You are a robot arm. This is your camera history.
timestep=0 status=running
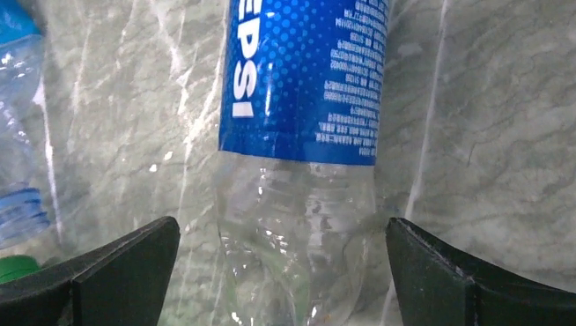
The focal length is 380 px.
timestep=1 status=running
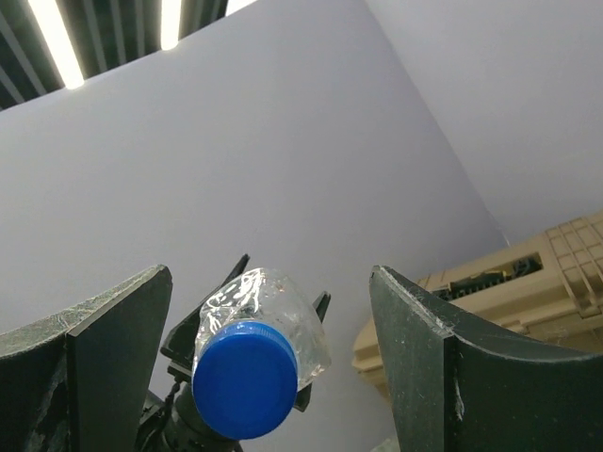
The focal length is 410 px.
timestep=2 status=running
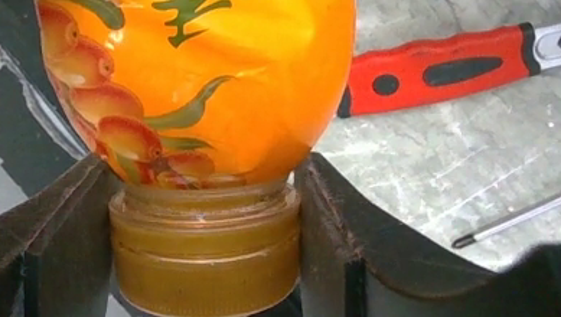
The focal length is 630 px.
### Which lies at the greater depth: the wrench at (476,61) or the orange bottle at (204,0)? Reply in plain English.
Of the wrench at (476,61) and the orange bottle at (204,0), the one sitting further away is the wrench.

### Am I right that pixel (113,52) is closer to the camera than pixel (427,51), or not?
Yes

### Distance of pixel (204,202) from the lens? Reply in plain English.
Measured from the camera, pixel (204,202) is 11.6 centimetres away.

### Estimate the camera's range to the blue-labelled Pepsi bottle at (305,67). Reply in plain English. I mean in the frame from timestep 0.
From where the picture was taken, the blue-labelled Pepsi bottle at (305,67) is about 10.9 centimetres away.

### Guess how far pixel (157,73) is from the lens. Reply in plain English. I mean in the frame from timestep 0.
Pixel (157,73) appears at a camera distance of 19.5 centimetres.

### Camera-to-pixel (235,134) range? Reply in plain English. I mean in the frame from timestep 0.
From where the picture was taken, pixel (235,134) is about 12.1 centimetres away.

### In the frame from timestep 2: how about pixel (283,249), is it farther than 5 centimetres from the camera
Yes

